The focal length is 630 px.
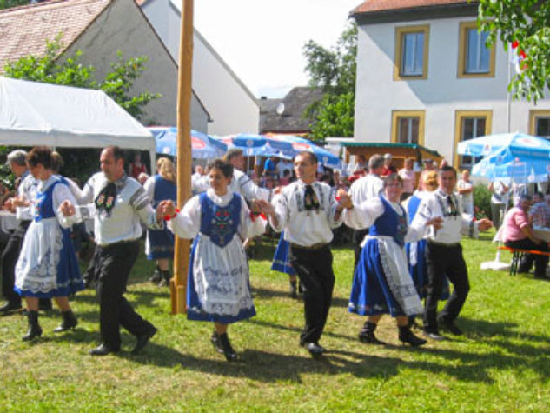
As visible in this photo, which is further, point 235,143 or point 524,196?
point 235,143

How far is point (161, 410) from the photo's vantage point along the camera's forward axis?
4.31m

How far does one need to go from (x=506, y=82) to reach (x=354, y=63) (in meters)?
23.3

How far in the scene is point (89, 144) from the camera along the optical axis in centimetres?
1062

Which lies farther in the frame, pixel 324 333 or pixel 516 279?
pixel 516 279

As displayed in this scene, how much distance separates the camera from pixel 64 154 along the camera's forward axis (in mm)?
16475

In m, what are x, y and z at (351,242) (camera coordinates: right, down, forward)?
(1.70, 0.79, 14.10)

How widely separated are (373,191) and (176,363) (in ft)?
9.23

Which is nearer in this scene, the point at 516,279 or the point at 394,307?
the point at 394,307

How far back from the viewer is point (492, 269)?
10.9 m

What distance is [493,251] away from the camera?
43.3 ft

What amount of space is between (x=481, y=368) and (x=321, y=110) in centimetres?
3469

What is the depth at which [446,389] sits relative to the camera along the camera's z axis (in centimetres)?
494

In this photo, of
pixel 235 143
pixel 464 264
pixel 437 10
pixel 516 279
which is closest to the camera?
pixel 464 264

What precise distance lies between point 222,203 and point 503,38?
3.28 metres

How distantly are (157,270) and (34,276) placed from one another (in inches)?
122

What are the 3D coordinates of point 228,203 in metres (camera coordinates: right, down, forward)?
(-0.39, -0.02, 5.25)

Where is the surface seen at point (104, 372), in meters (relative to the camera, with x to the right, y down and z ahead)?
(-1.37, 1.33, 5.02)

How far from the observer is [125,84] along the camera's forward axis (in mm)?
18352

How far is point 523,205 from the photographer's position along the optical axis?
10.8 meters

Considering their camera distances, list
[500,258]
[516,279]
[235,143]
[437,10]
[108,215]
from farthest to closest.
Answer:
1. [437,10]
2. [235,143]
3. [500,258]
4. [516,279]
5. [108,215]

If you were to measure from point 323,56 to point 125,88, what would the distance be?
89.5ft

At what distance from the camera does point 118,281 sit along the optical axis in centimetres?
530
